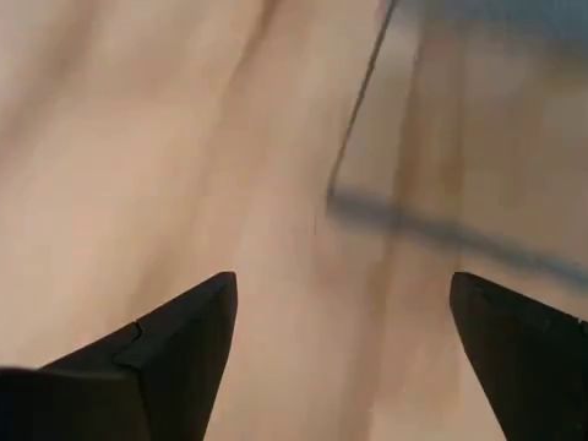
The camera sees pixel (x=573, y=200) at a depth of thirty centimetres.
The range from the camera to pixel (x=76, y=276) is twenty-three centimetres.
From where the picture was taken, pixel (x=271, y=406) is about twenty-one centimetres away.
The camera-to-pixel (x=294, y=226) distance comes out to twenty-six centimetres.
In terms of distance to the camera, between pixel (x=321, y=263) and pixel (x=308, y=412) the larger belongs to pixel (x=321, y=263).
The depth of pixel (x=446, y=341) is twenty-three centimetres.
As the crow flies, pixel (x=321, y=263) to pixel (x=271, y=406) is nine centimetres.
